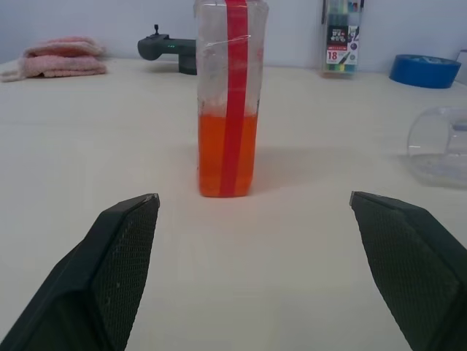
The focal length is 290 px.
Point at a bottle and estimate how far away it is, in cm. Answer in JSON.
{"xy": [230, 25], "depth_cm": 17.7}
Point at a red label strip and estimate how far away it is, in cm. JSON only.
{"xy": [234, 142], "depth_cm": 20.9}
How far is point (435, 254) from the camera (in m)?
0.063
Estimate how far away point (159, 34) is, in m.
0.573
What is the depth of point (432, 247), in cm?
6.5
